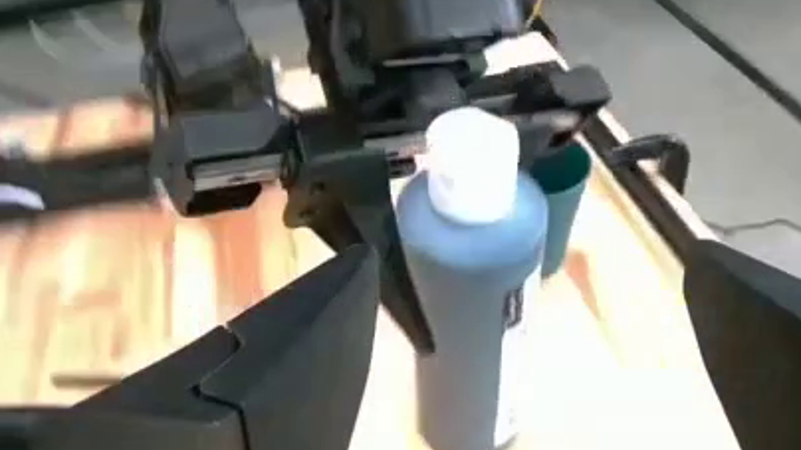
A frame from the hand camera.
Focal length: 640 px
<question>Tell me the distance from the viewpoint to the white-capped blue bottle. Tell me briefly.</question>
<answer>Around 19.3 cm.</answer>
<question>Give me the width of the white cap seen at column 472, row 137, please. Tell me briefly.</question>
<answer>I'd say 2.7 cm.</answer>
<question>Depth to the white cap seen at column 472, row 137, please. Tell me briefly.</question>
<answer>Depth: 18.9 cm.</answer>
